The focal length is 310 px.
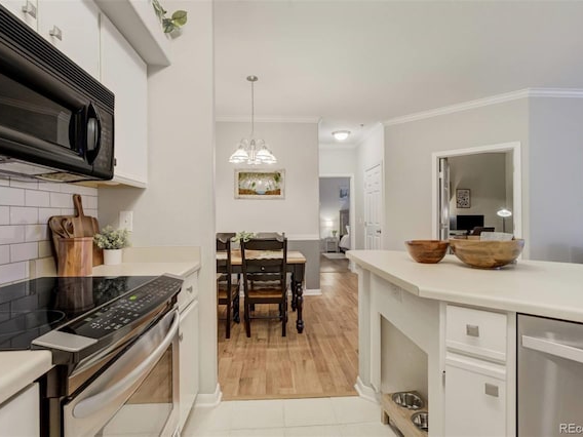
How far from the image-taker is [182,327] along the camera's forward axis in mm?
1524

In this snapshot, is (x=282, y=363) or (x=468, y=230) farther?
(x=468, y=230)

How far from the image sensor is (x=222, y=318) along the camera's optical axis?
356cm

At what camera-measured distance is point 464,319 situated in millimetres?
1028

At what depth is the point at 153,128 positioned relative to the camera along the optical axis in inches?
73.8

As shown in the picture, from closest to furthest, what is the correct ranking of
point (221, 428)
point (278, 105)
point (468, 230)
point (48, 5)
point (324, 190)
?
point (48, 5)
point (221, 428)
point (278, 105)
point (468, 230)
point (324, 190)

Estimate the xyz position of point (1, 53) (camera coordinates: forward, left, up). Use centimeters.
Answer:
(76, 69, 39)

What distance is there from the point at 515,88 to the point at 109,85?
423 cm

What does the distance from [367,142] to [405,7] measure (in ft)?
12.1

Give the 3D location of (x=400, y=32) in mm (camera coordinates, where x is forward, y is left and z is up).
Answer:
(2520, -890, 1514)

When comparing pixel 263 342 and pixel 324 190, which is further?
pixel 324 190

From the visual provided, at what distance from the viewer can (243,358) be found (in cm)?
254

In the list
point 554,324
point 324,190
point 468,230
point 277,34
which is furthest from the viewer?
point 324,190

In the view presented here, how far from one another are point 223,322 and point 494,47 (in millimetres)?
3768

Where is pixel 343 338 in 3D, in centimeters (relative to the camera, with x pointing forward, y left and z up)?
(296, -49, -114)

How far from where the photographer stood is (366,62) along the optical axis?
3.02 metres

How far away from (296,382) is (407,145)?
3829mm

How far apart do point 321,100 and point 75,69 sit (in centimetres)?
330

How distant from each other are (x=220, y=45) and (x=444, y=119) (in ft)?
10.6

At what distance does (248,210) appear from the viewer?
4.76m

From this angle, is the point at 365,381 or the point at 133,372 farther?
the point at 365,381

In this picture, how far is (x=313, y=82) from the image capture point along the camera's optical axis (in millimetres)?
3476

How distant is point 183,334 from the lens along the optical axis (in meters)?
1.54
